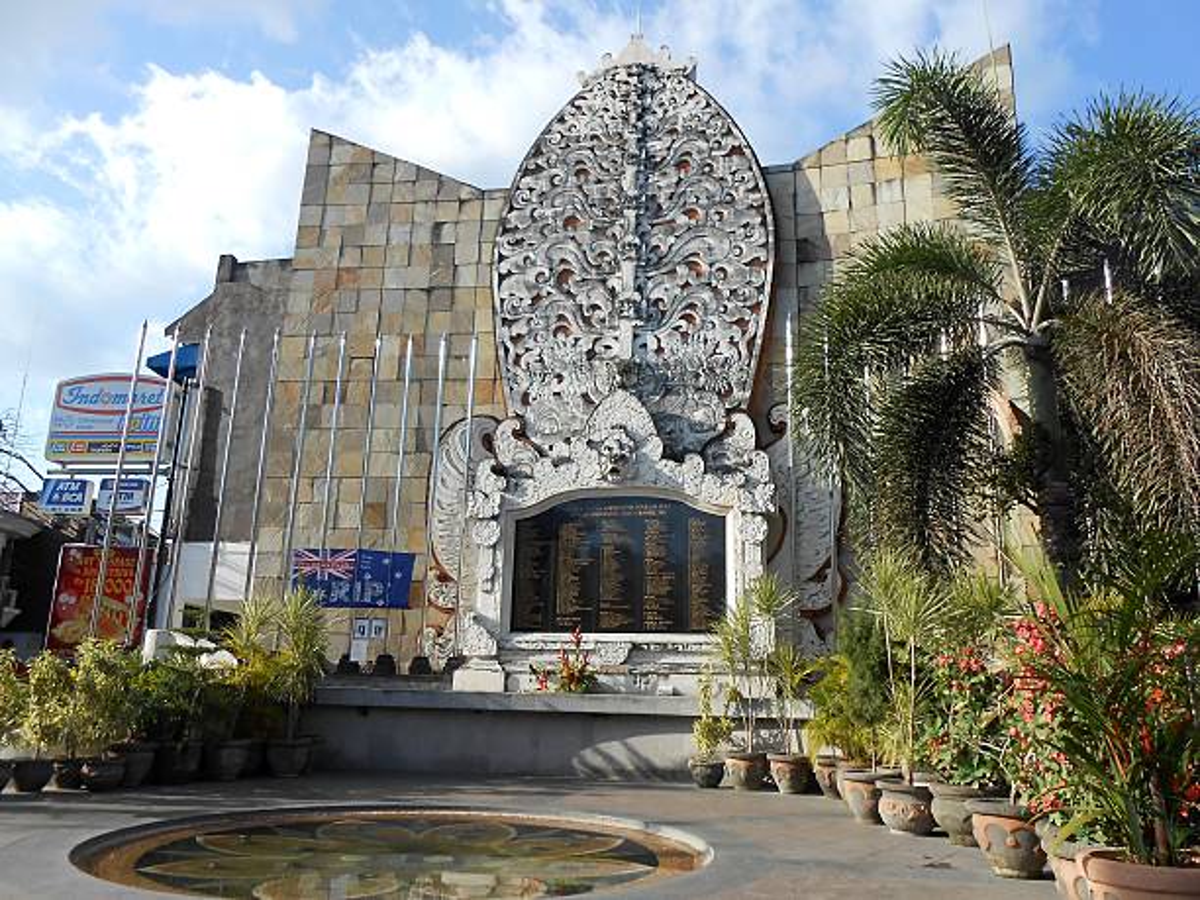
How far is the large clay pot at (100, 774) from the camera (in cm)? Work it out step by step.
Endpoints: (80, 774), (124, 774)
Physical size ≈ 34.8 cm
Size in pixels = 124 - 80 = 44 px
Focal length ≈ 980 px
Distance = focal length · physical size / size in pixels = 980 · 34.8 / 44 = 775.1 cm
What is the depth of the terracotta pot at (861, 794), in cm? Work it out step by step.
Endpoints: (862, 770), (862, 823)
Physical size ≈ 35.8 cm
Size in pixels = 823 - 770 = 53 px
Distance = focal length · physical size / size in pixels = 980 · 35.8 / 53 = 662.0 cm
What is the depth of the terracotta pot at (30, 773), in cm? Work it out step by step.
Endpoints: (11, 773), (53, 773)
Physical size ≈ 31.5 cm
Size in pixels = 53 - 11 = 42 px
Distance = focal length · physical size / size in pixels = 980 · 31.5 / 42 = 735.0 cm
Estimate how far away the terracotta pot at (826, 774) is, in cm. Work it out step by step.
Endpoints: (825, 755), (827, 797)
Physical size ≈ 34.7 cm
Size in pixels = √((827 - 825)² + (797 - 755)²) = 42 px
Distance = focal length · physical size / size in pixels = 980 · 34.7 / 42 = 809.7 cm
